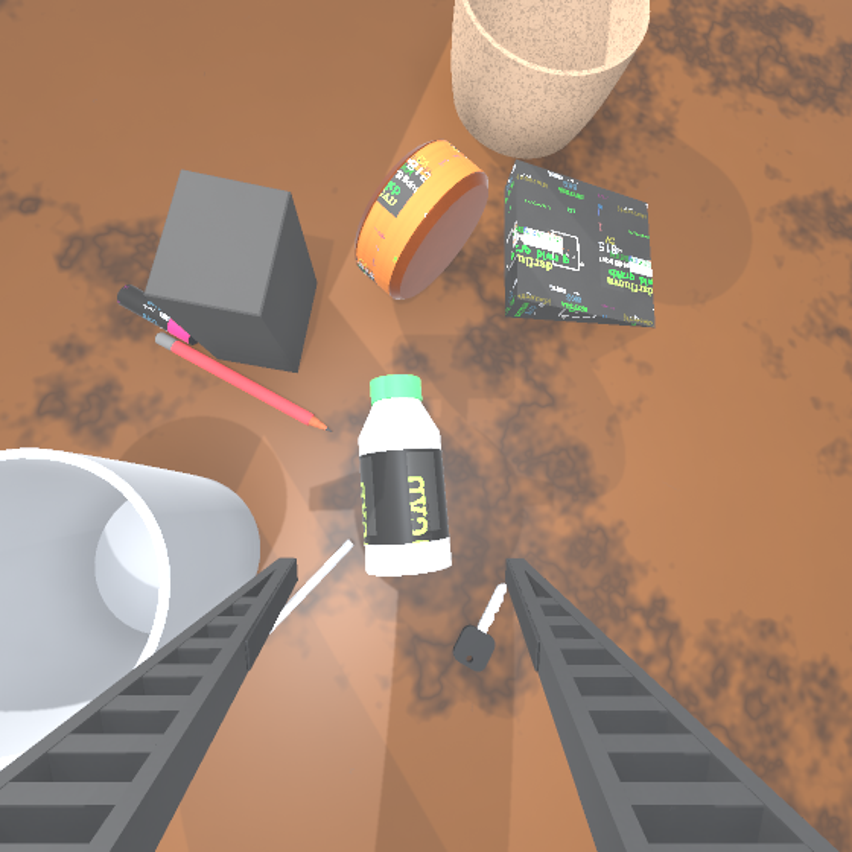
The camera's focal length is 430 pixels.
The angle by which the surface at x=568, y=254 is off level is 14°.
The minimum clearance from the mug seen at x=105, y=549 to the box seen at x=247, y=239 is 2.8 inches.
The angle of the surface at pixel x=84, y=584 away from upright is 2°.
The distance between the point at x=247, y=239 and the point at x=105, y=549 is 7.5 inches.
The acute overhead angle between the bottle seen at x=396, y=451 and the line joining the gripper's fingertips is 85°.
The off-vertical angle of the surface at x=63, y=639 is 1°.
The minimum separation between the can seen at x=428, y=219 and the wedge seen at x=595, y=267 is 1.0 inches.
